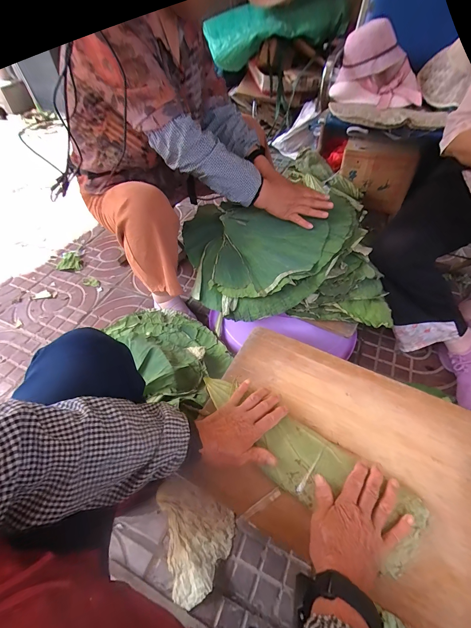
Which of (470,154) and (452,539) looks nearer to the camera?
(452,539)

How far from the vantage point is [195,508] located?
66.8 centimetres

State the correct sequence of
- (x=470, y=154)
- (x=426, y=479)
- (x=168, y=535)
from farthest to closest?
(x=470, y=154), (x=168, y=535), (x=426, y=479)

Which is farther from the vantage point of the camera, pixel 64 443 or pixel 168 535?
pixel 168 535

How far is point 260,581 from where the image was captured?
1.944ft

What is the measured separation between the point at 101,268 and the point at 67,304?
22.3 cm

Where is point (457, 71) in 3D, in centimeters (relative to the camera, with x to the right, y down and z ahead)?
(82.9, -90.5, 109.1)

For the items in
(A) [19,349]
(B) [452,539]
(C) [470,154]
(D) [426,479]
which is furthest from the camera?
(A) [19,349]

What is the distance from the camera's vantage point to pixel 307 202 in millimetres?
788

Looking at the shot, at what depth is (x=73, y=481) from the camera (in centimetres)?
30.9

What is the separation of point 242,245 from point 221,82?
1.720 ft

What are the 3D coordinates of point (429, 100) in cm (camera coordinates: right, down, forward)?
(78.6, -86.2, 118.2)

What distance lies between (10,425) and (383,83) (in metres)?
1.608

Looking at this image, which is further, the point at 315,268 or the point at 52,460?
the point at 315,268

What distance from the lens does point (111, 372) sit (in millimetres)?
445

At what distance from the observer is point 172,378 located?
72.9 centimetres

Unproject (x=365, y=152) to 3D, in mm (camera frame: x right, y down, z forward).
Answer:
(571, -707, 1281)

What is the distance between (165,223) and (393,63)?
3.886 feet

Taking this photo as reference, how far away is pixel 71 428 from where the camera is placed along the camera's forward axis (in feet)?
1.043

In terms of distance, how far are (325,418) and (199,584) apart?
41.2cm

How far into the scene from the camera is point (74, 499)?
310mm

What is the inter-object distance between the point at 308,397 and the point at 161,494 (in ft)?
1.398

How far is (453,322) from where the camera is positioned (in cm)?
79.4
